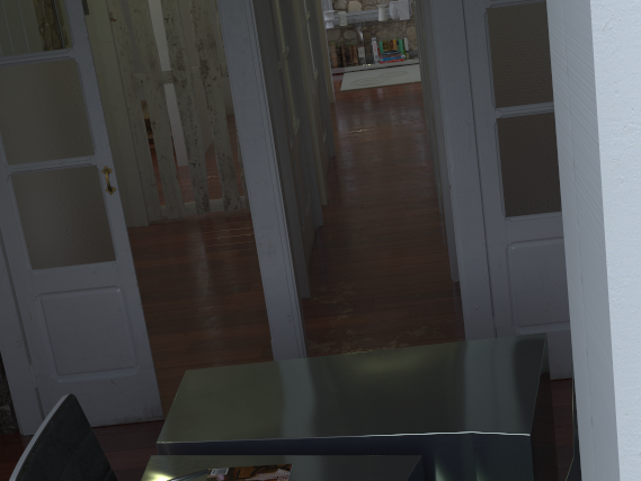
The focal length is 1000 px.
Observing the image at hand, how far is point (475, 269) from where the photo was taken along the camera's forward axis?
4.04 m

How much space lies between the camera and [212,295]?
5.65 m

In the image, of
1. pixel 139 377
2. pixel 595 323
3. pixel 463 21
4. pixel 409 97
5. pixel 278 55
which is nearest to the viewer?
pixel 595 323

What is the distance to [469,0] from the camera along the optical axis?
12.1 feet

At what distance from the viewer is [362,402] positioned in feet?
9.48

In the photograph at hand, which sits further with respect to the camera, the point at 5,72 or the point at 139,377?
the point at 139,377

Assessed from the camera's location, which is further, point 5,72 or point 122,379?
point 122,379

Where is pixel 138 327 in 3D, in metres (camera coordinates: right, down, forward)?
(-0.76, 0.36, 4.22)

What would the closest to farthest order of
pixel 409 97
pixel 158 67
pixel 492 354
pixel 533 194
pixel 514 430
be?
pixel 514 430 < pixel 492 354 < pixel 533 194 < pixel 158 67 < pixel 409 97

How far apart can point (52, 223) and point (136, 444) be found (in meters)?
0.97

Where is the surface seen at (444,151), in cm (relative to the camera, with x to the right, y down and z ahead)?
(64, -46, 510)

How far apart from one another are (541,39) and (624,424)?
2.91 metres

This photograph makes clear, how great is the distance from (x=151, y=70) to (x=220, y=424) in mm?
4288

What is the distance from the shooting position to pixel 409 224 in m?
6.32

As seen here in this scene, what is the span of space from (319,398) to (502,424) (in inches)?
22.2

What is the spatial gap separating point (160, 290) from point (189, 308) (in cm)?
39

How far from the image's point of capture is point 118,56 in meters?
6.73

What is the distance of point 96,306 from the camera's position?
13.8 ft

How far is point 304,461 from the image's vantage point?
2.64 metres

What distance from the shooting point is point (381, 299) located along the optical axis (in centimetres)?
526

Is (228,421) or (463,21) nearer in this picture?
(228,421)

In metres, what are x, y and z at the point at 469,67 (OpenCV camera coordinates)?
(0.57, -0.67, 3.79)

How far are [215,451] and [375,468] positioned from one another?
0.50 m
